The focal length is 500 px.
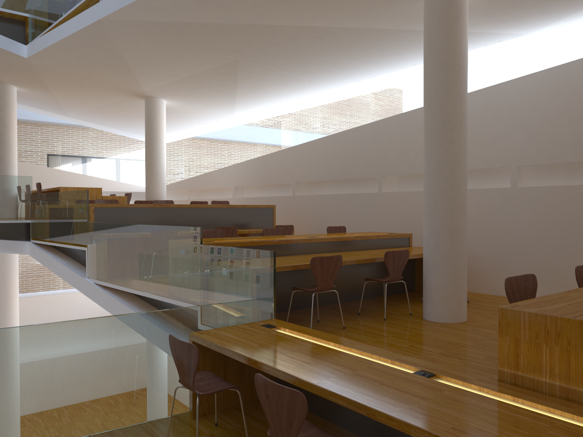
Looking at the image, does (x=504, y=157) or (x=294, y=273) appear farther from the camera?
(x=504, y=157)

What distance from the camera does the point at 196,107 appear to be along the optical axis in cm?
1101

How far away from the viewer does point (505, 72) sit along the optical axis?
6.48 meters

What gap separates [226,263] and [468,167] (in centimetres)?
387

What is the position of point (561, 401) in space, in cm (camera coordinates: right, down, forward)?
(123, 83, 229)

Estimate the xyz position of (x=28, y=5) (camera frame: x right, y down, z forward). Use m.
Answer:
(-4.56, -3.70, 8.77)

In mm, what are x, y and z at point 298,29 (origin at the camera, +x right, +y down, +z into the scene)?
(83, -2391, 6395)

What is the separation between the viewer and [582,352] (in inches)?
89.4

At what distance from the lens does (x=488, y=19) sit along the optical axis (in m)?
5.68

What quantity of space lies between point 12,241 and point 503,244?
7814 mm

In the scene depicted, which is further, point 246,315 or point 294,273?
point 294,273

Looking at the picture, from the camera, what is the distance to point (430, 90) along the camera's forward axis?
498 centimetres

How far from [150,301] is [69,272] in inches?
77.3

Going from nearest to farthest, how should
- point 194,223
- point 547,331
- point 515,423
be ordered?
point 515,423, point 547,331, point 194,223

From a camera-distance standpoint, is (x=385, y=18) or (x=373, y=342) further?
(x=385, y=18)

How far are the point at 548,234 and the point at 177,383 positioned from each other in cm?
462

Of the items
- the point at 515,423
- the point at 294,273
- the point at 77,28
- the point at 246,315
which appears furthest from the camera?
the point at 77,28

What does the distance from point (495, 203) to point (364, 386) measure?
4705mm

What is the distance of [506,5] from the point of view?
531cm

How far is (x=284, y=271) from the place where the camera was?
5465mm

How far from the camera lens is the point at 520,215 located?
245 inches

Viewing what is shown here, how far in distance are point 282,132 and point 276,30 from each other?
3802 mm

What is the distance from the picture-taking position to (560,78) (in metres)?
5.84
